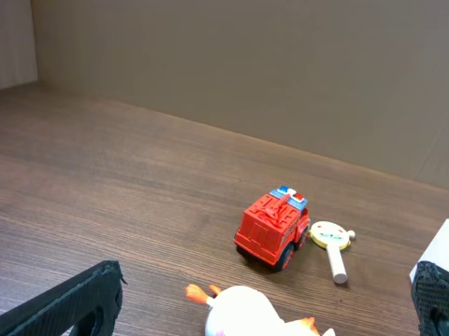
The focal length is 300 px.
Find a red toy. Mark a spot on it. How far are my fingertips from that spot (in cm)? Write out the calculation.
Where the fingertips would meet: pixel (266, 276), depth ≈ 9.5 cm
Red toy: pixel (275, 222), depth ≈ 29.8 cm
Ahead = object depth - fingertip depth = 29.8 - 9.5 = 20.3 cm
Right of the fingertips ≈ 0.7 cm
Down from the fingertips ≈ 1.9 cm
Straight-line distance = sqrt(ahead^2 + right^2 + down^2) = sqrt(20.3^2 + 0.7^2 + 1.9^2) = 20.4 cm
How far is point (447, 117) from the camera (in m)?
0.558
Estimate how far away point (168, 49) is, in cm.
56.9
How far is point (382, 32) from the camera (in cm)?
50.7
